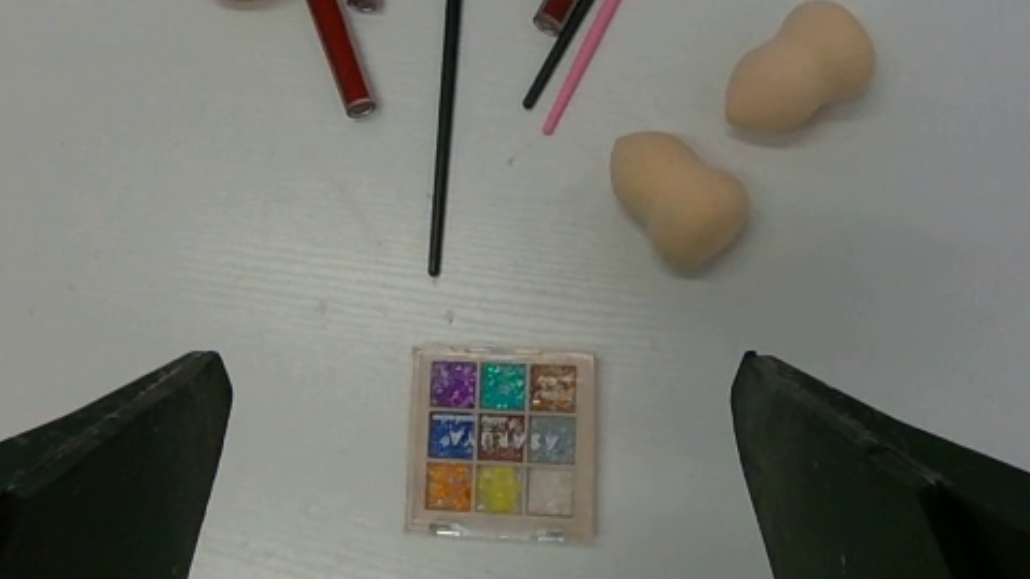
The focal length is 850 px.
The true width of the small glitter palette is 7cm.
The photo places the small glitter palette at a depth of 32cm.
